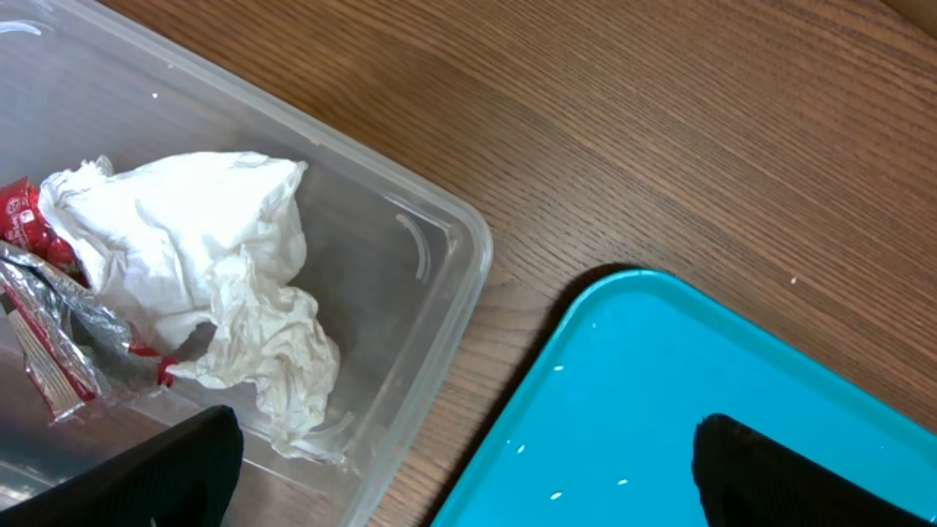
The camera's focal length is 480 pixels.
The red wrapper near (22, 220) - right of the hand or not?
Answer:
no
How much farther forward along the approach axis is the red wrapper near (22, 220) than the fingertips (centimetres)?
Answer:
approx. 14.5 cm
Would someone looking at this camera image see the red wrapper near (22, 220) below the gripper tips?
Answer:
no
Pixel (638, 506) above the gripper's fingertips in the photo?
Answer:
no
